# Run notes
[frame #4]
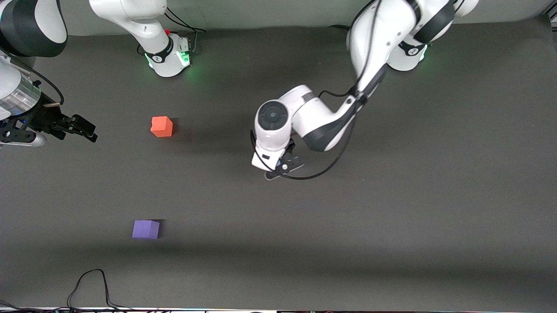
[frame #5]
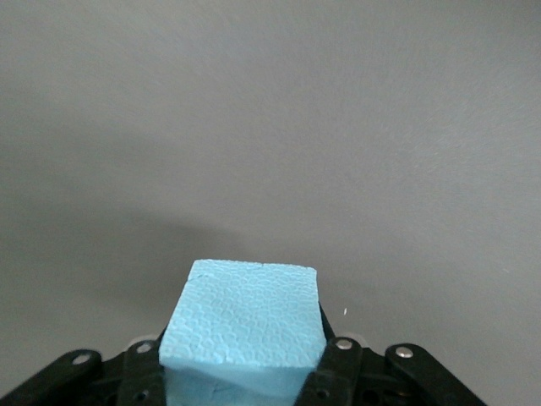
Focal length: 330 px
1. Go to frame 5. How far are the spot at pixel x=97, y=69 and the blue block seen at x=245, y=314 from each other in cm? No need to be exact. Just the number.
21
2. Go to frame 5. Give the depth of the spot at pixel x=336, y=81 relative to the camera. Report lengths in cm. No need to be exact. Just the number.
24
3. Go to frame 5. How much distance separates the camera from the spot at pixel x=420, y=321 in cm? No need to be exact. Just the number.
28
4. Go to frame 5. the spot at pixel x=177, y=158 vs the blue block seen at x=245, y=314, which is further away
spot at pixel x=177, y=158
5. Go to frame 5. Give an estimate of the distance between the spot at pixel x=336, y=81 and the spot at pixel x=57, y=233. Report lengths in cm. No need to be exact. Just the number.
24
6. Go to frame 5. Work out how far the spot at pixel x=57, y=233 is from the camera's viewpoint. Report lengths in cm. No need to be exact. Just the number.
26
